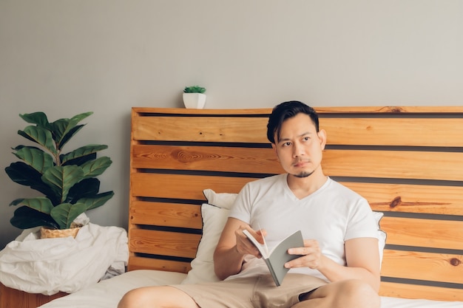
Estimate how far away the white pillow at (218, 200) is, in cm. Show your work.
Edges: (202, 192), (236, 197)
Real size ~ 16.4 cm
Size in pixels = sqrt((236 - 202)**2 + (197 - 192)**2) = 34 px
Focal length ~ 420 px
Distance = focal length * real size / size in pixels = 420 * 16.4 / 34 = 202.6 cm
